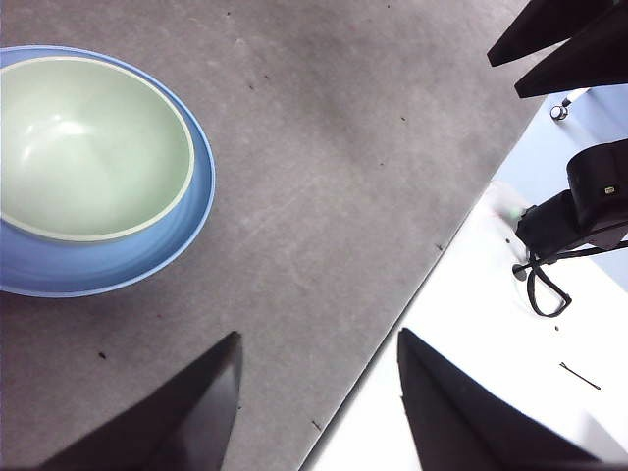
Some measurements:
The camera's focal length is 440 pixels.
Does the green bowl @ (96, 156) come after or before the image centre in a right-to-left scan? after
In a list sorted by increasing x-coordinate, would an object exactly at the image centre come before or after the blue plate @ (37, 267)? after
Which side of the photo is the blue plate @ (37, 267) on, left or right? left
